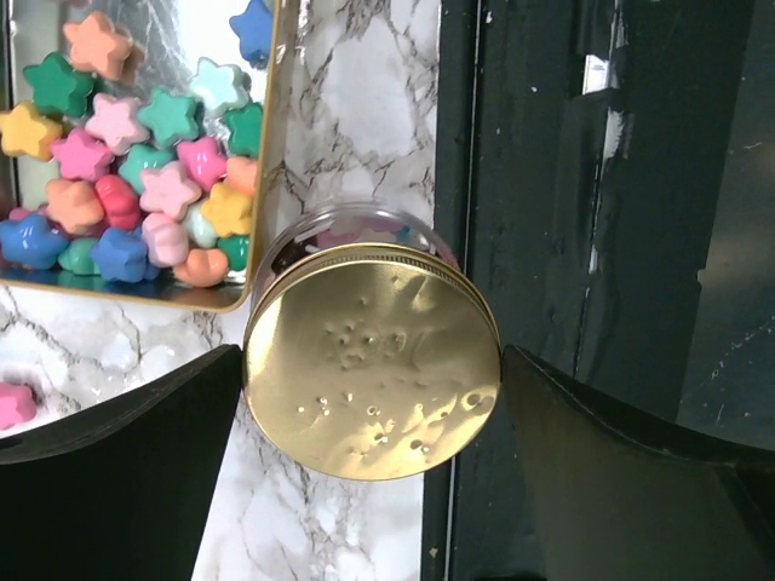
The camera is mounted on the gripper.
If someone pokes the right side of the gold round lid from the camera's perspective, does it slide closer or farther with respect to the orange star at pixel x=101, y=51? closer
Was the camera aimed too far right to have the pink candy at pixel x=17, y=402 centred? yes
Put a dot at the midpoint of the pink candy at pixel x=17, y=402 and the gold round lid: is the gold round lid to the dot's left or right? right
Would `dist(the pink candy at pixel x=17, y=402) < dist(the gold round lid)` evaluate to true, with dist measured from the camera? no
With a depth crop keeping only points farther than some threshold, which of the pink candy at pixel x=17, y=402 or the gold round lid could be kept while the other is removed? the pink candy
